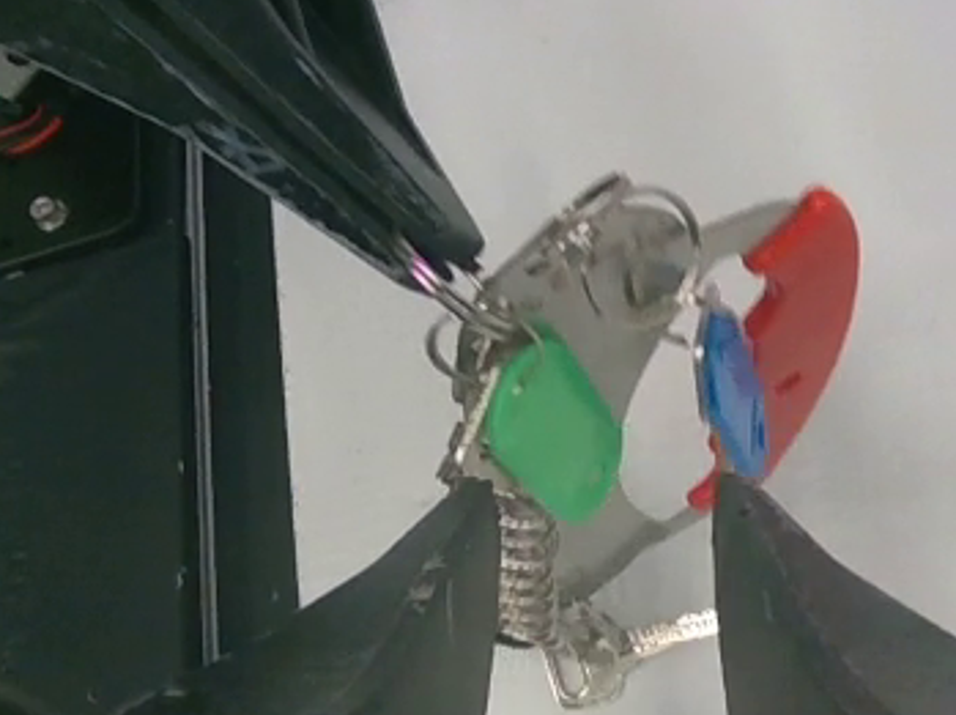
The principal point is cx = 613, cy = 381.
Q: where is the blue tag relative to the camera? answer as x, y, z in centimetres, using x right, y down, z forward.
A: (1.8, -0.4, 18.5)
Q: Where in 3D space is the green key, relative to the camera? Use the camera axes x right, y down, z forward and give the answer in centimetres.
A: (-1.0, 0.8, 16.7)
